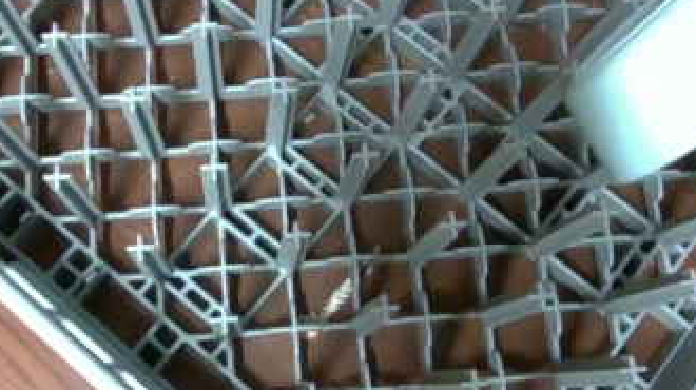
[request] what is distance of the spot at pixel (x=39, y=300) to the camera
(1) 29.7cm (2) 14.0cm (3) 62.9cm
[reply] 1
[request] distance from camera to the spot at pixel (x=589, y=17)?
(1) 47.0cm (2) 93.3cm
[reply] 1
[request] Find the distance between the spot at pixel (x=264, y=85) and the camera.
(1) 30.0cm (2) 42.1cm
[reply] 2
